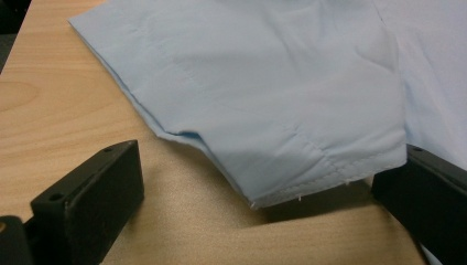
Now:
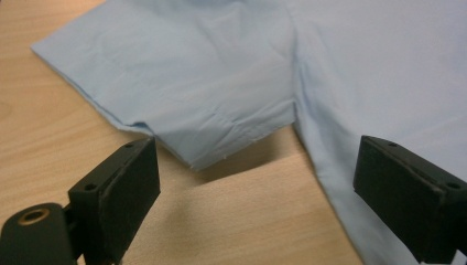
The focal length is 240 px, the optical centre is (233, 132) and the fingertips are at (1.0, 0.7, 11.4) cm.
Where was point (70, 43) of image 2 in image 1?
[113, 20]
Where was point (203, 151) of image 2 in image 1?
[273, 186]
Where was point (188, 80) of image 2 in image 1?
[250, 83]
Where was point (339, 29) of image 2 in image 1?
[446, 41]
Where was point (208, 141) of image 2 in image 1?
[285, 173]
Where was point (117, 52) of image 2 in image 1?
[165, 38]
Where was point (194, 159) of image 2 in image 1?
[258, 195]
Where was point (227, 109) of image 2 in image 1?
[313, 131]
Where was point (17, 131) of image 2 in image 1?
[39, 121]
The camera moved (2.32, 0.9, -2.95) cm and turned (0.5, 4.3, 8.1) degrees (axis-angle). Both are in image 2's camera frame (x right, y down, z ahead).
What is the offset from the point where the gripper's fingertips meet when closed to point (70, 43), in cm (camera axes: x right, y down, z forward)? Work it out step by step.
Same point in image 1: (113, 20)
Lens distortion: small
Corrected for the turn = (113, 20) rotated by (-0.5, -4.3, -8.1) degrees = (75, 38)
Disparity in x = 75 − 70 = 5 px, too small to triangulate
Depth by eye ≈ 16.8 cm
Right of the camera = (x − centre x) × depth ÷ focal length = (70 − 233) × 16.8 ÷ 240 = -11.4 cm
Down from the camera = (y − centre y) × depth ÷ focal length = (43 − 132) × 16.8 ÷ 240 = -6.2 cm
From the fingertips = (right, down, depth) − fingertips = (-11.4, -6.2, 16.8) − (1.0, 0.7, 11.4) = (-12.4, -6.9, 5.4) cm
Would the fingertips close on that exact spot? no
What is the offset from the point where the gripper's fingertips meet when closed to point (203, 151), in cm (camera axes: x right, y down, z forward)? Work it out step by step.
Same point in image 1: (273, 186)
Lens distortion: small
Corrected for the turn = (273, 186) rotated by (-0.5, -4.3, -8.1) degrees = (262, 183)
Disparity in x = 262 − 203 = 59 px
Pixels from centre = 262 − 233 = 29 px
Depth = (focal length × move right − pixels from centre × move ahead) ÷ disparity = (240 × 2.32 − 29 × (-2.95)) ÷ 59 = (556.8 − (-85.55)) ÷ 59 = 642.35 ÷ 59 = 10.9 cm
Right of the camera = (x − centre x) × depth ÷ focal length = (203 − 233) × 10.9 ÷ 240 = -1.4 cm
Down from the camera = (y − centre y) × depth ÷ focal length = (151 − 132) × 10.9 ÷ 240 = 0.9 cm
From the fingertips = (right, down, depth) − fingertips = (-1.4, 0.9, 10.9) − (1.0, 0.7, 11.4) = (-2.4, 0.2, -0.5) cm
Would the fingertips close on that exact spot? maybe
